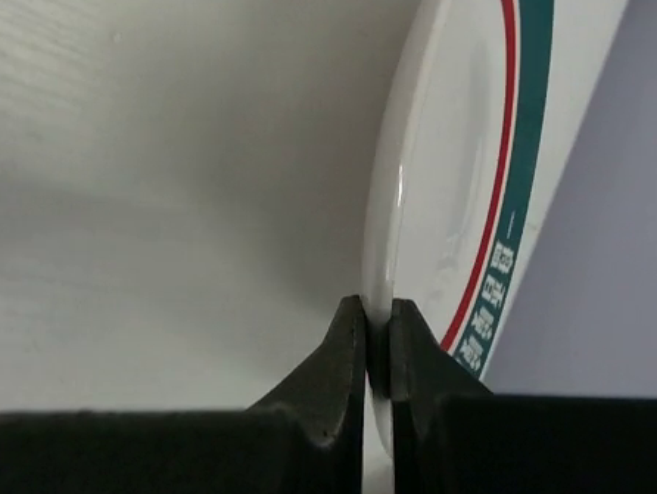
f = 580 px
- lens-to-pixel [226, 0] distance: 0.17 m
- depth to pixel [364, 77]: 0.22 m
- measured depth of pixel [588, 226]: 0.37 m
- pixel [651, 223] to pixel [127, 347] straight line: 0.31 m
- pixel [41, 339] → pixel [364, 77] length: 0.14 m
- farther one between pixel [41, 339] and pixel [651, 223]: pixel [651, 223]
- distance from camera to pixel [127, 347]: 0.19 m
